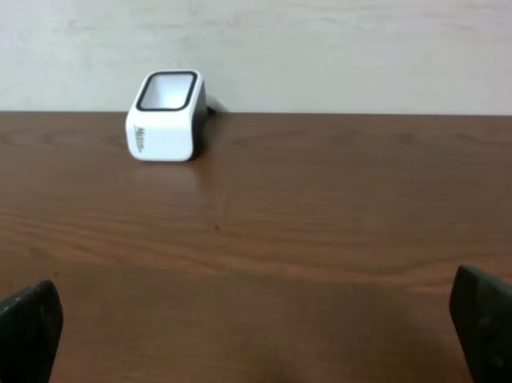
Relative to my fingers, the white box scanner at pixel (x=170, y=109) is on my left.
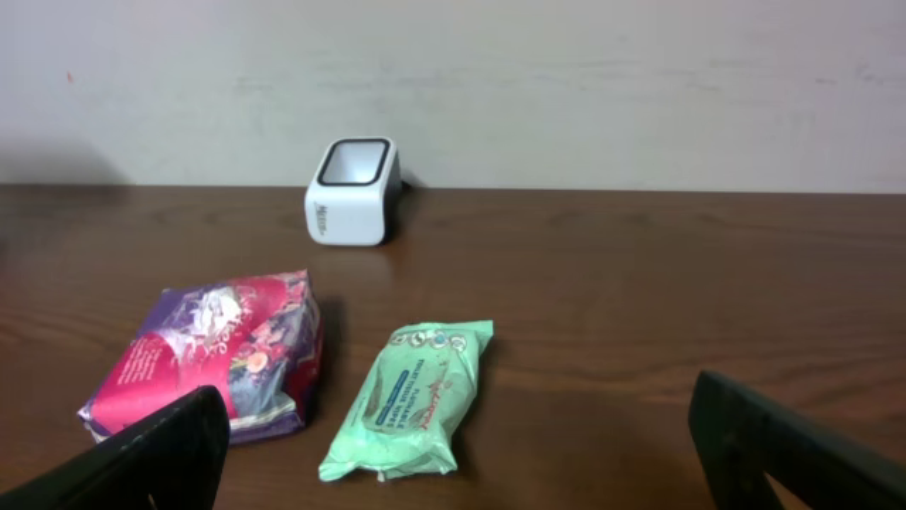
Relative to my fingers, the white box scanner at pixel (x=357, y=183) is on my left.
